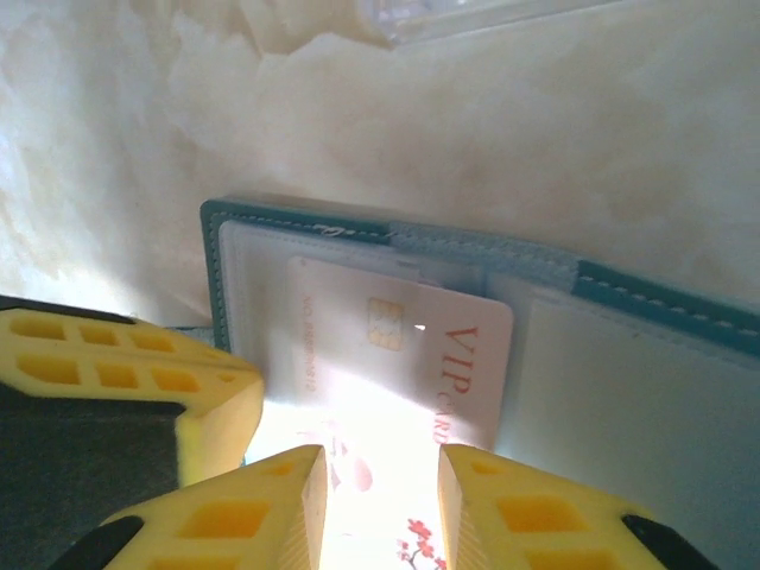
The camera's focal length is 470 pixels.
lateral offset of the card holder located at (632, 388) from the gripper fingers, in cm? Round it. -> 5 cm to the right
